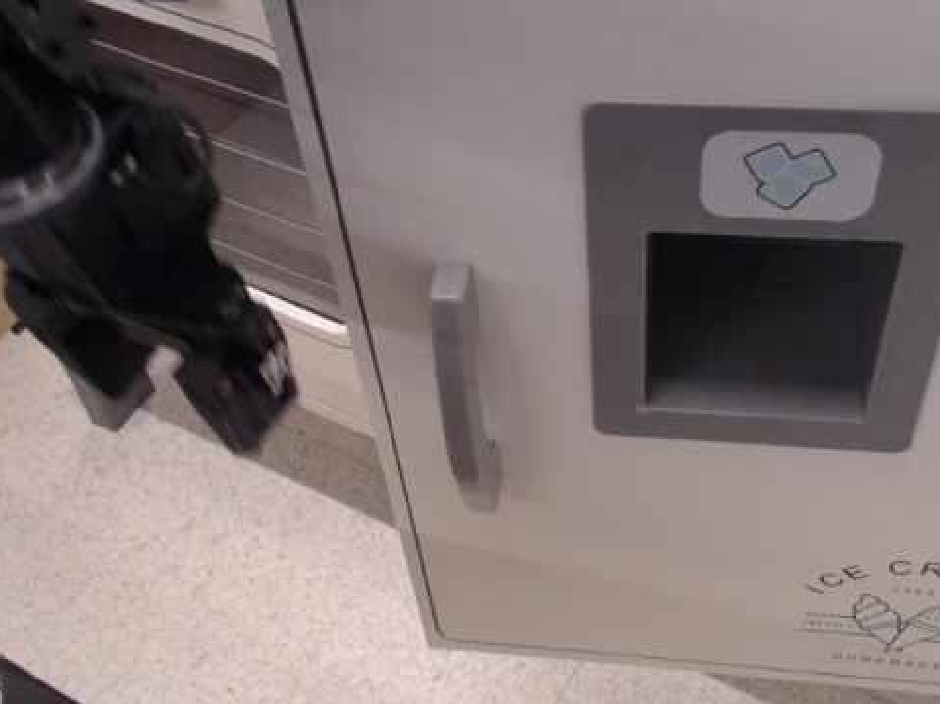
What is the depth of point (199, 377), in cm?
31.9
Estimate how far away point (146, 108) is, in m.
0.304
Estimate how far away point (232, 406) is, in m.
0.329
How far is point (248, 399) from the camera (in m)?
0.335
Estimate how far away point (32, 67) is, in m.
0.274
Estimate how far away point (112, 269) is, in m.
0.310
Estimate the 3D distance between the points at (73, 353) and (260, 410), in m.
0.060
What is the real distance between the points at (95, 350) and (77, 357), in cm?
0.7
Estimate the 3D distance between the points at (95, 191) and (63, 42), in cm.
3.8
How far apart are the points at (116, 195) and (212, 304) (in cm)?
3.7
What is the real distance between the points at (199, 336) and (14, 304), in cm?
6.7
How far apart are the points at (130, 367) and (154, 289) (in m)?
0.076
